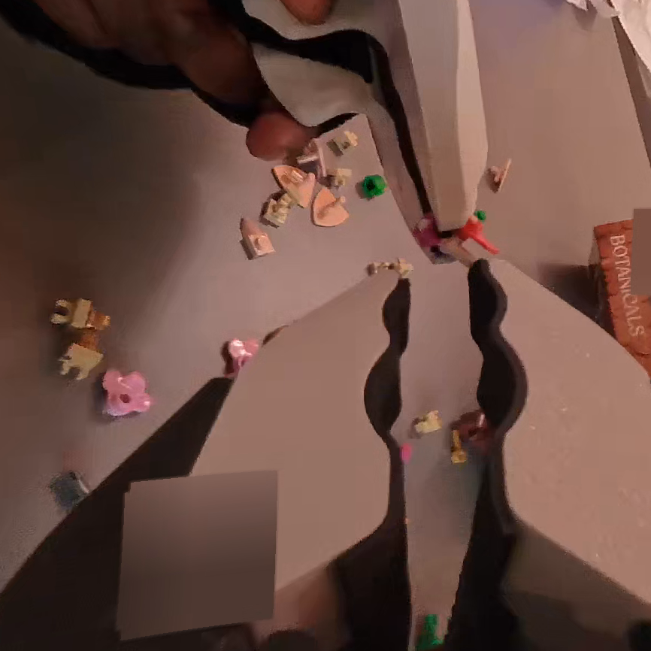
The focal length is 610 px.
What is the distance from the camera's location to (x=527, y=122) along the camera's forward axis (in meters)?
0.411

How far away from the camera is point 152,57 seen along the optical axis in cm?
17.3

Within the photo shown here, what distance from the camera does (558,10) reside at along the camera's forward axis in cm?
51.4

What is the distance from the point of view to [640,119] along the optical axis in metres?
0.576

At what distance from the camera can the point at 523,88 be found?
16.71 inches

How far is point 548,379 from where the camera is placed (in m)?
0.088
